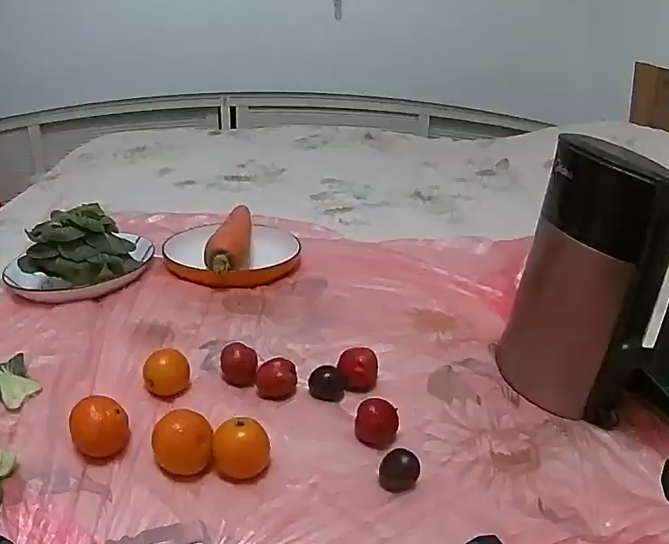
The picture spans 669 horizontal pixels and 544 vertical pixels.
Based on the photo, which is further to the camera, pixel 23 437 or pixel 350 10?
pixel 350 10

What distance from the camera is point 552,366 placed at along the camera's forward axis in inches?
17.32

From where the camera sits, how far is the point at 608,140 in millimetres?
1209

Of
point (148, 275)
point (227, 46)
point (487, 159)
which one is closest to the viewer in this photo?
point (148, 275)

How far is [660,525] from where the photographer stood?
0.945 ft

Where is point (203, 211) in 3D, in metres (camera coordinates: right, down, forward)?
(-0.204, -0.101, 0.801)

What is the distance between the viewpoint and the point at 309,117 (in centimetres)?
209.4

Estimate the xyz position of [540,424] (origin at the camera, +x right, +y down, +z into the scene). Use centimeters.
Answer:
(18.1, 11.9, 40.5)

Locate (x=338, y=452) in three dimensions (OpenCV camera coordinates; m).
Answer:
(0.005, 0.125, 0.343)

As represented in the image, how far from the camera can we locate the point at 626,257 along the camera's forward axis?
381 mm

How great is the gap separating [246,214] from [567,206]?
43.3cm

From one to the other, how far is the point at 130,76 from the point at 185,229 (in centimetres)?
150.5

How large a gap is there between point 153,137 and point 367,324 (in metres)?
1.103

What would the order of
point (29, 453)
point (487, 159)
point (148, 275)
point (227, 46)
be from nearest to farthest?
point (29, 453)
point (148, 275)
point (487, 159)
point (227, 46)

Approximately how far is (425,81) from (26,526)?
2.166m

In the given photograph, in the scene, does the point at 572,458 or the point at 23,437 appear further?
the point at 572,458

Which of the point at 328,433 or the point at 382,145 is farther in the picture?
the point at 382,145

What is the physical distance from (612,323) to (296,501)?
12.09 inches

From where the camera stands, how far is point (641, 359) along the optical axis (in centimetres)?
37.7

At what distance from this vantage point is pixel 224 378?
0.416 meters

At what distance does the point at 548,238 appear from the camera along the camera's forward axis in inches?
17.19

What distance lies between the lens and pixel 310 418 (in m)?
0.378

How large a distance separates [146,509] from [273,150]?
3.578ft
